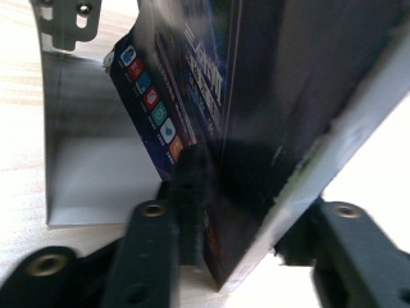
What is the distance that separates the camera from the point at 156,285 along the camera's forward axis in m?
0.050

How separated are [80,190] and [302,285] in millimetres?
144

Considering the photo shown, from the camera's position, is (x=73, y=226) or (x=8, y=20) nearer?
(x=73, y=226)

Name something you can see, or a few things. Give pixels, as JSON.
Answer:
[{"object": "book", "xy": [269, 96]}]

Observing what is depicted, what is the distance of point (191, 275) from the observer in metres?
0.148

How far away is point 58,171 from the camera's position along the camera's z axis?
15.5cm

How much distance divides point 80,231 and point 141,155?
60 millimetres

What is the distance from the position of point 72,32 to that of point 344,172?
252mm

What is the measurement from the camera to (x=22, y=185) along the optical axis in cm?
14.4

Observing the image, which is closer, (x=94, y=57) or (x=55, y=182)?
(x=55, y=182)

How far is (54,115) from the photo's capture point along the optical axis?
17.6 cm

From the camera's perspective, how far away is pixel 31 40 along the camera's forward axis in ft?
0.685

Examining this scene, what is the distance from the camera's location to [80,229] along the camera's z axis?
0.466 feet

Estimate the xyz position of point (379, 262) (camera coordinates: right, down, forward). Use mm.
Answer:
(35, 22, 55)

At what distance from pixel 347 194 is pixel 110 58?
22.4cm

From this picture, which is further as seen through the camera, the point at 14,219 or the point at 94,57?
the point at 94,57

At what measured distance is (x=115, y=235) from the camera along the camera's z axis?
147 mm

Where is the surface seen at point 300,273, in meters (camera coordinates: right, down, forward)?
(0.061, 0.076, 0.175)
